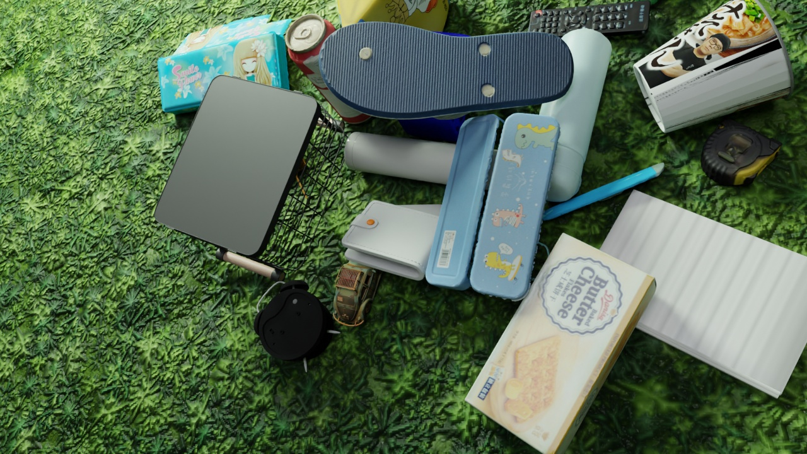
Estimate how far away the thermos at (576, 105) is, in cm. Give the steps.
Edge pixels: (589, 28), (549, 201)
Actual span across the line of sight ≈ 21.2 cm
Span in the image = √((589 − 549)² + (201 − 28)²) = 178 px
Focal length ≈ 580 px
Distance from the camera = focal length × actual span ÷ span in the image = 580 × 21.2 ÷ 178 = 69.1 cm
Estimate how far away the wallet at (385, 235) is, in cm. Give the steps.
Edge pixels: (351, 222), (433, 243)
Actual span across the line of sight ≈ 10.5 cm
Span in the image = √((433 − 351)² + (243 − 222)²) = 85 px
Distance from the camera = focal length × actual span ÷ span in the image = 580 × 10.5 ÷ 85 = 71.6 cm
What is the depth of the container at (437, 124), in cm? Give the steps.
Edge pixels: (467, 35), (420, 138)
Actual span across the line of sight ≈ 15.0 cm
Span in the image = √((467 − 420)² + (138 − 35)²) = 113 px
Distance from the camera = focal length × actual span ÷ span in the image = 580 × 15.0 ÷ 113 = 77.0 cm
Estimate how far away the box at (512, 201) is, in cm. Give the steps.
Edge pixels: (515, 113), (479, 293)
Actual span across the line of sight ≈ 20.3 cm
Span in the image = √((515 − 479)² + (293 − 113)²) = 184 px
Distance from the camera = focal length × actual span ÷ span in the image = 580 × 20.3 ÷ 184 = 64.0 cm
